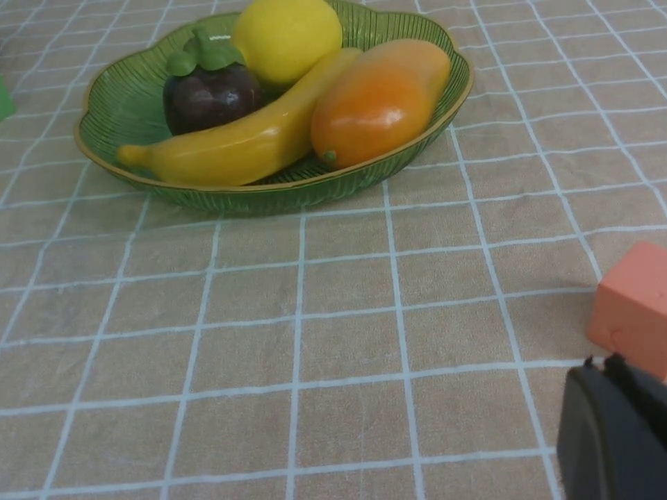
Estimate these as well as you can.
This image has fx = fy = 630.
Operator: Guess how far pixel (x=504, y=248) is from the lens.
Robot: 31.8 cm from the camera.
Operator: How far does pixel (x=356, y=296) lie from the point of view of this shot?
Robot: That's 30.6 cm.
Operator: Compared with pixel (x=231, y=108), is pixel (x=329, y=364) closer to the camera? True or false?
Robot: true
